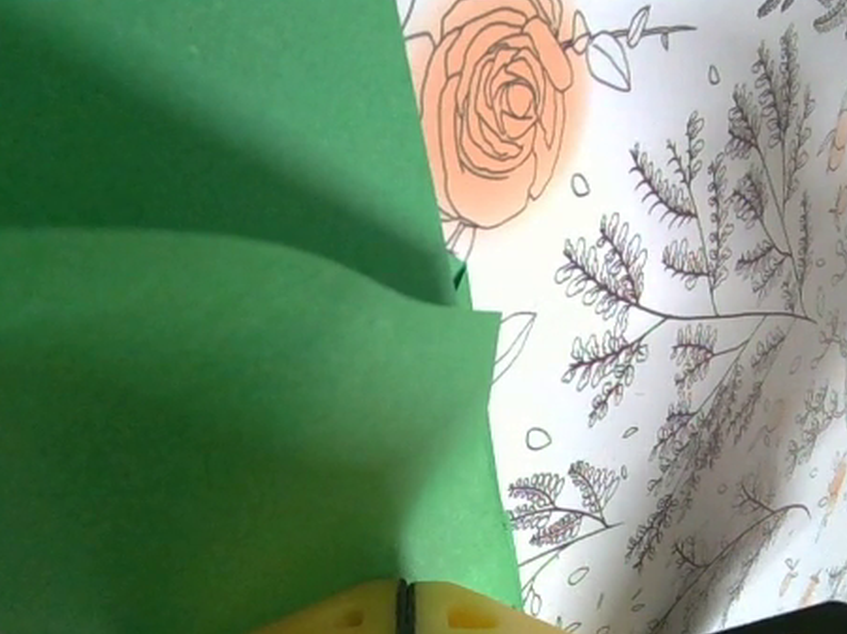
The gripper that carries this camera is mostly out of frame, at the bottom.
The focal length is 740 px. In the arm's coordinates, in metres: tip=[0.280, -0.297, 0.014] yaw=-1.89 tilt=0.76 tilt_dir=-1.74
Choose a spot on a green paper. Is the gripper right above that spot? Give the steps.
Green paper: pixel (104, 446)
Where the gripper would land: (393, 611)
Offset right in the picture ≈ -0.033 m
Offset up in the picture ≈ 0.036 m
Picture right, in the arm's axes = (cos(yaw), sin(yaw)) = (cos(-1.89), sin(-1.89)) = (-0.314, -0.949)
Picture up, in the arm's axes = (-sin(yaw), cos(yaw)) = (0.949, -0.314)
Move = offset right · picture right + offset up · picture up = -0.033 · (-0.314, -0.949) + 0.036 · (0.949, -0.314) = (0.045, 0.020) m
Goal = tip + move = (0.280, -0.297) + (0.045, 0.020) = (0.325, -0.277) m
Distance to move = √(0.045² + 0.020²) = 0.049 m
Lined up (within 0.02 m)? 0.049 ≥ 0.02, so no
